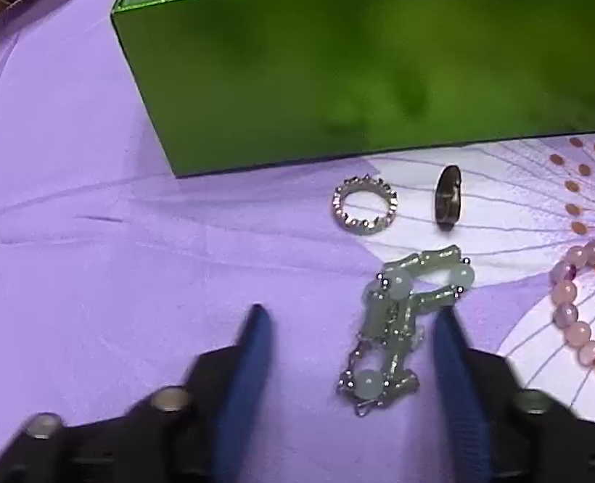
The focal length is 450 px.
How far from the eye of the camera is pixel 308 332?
13.1 centimetres

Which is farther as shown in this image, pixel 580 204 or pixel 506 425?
pixel 580 204

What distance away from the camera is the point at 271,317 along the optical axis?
0.134 m

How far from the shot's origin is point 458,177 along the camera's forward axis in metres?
0.143

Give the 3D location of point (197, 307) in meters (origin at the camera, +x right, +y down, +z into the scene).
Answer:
(-0.032, 0.021, 0.138)

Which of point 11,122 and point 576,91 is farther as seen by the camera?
point 11,122

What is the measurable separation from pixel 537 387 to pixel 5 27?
0.398 m

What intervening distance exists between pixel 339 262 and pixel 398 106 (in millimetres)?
56

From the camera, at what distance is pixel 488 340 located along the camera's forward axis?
123 mm

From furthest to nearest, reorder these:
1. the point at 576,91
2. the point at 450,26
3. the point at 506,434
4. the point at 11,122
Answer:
the point at 11,122
the point at 576,91
the point at 450,26
the point at 506,434

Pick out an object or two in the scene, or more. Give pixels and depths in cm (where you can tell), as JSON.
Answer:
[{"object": "pale green jade bracelet", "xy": [395, 324]}, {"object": "dark ring", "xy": [449, 196]}, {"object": "flowered purple tablecloth", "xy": [61, 252], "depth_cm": 15.3}, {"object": "silver ring", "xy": [363, 204]}, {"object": "green box", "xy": [424, 63], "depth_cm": 12.8}]

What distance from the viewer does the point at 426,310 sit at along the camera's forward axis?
130 millimetres

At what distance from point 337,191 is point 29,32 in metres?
0.268

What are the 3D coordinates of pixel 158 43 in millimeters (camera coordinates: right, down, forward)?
(-41, -56, 115)

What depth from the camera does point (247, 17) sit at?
0.111m

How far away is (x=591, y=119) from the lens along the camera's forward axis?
6.03 inches

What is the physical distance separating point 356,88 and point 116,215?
9.9 cm

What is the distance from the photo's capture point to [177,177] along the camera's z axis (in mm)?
166
